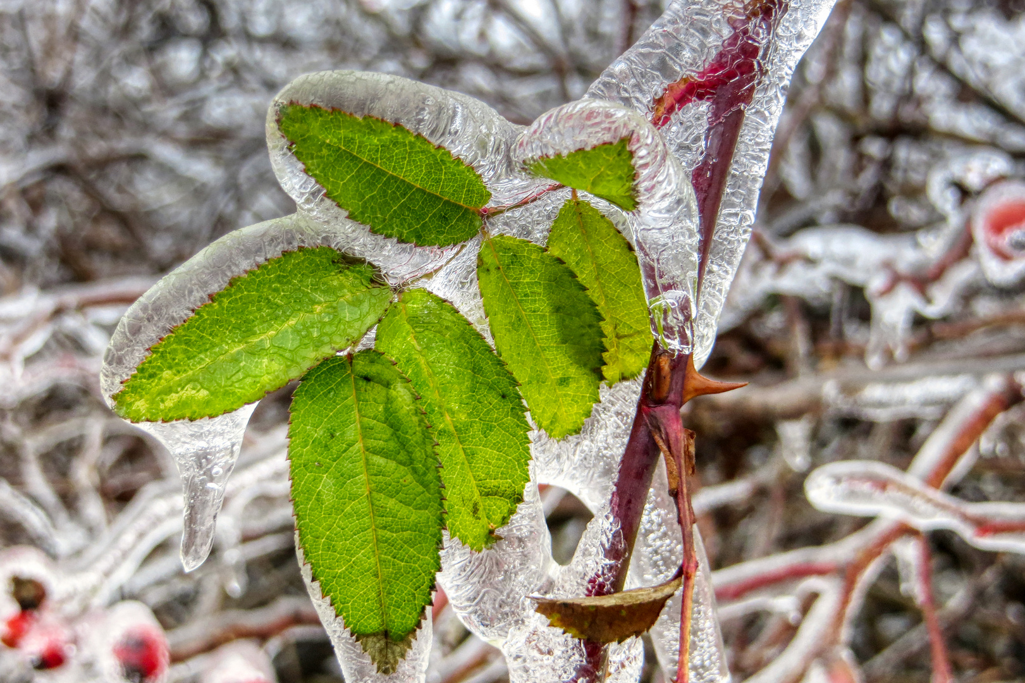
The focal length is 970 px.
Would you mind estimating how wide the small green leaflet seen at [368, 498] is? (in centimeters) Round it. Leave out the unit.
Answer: 1
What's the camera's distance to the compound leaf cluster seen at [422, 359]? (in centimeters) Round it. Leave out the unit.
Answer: 8
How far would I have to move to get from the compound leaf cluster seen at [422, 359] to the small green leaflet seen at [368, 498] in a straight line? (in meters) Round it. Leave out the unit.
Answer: 0.01
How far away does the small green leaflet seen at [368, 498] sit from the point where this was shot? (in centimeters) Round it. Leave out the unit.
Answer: 7
